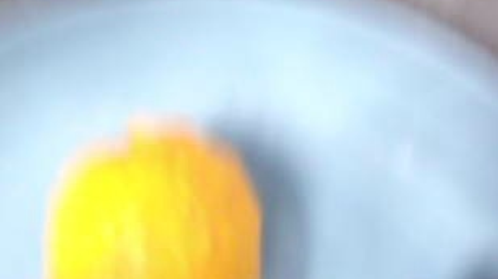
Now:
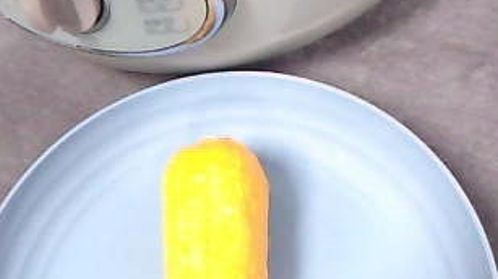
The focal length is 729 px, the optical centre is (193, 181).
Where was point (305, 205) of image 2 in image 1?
[333, 240]
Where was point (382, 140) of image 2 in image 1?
out of view
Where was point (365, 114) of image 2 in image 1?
[471, 74]
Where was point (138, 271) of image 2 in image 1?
out of view
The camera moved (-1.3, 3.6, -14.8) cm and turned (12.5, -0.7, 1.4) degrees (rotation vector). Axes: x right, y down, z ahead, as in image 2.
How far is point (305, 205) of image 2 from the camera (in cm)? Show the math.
Match in image 1: (333, 240)
Lens distortion: small
With the camera's turn undone = (333, 240) rotated by (-12.5, 0.7, -1.4) degrees = (352, 402)
Shift in y = 402 − 205 = 197 px
Pixels from centre = 402 − 181 = 221 px
Depth = (focal length × move down − pixels from centre × move ahead) ÷ shift = (729 × 3.6 − 221 × (-14.8)) ÷ 197 = (2624.4 − (-3270.8)) ÷ 197 = 5895.2 ÷ 197 = 29.9 cm
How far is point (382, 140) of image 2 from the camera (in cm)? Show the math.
Match in image 1: out of view, so can't triangulate
Estimated depth ≈ 28.6 cm
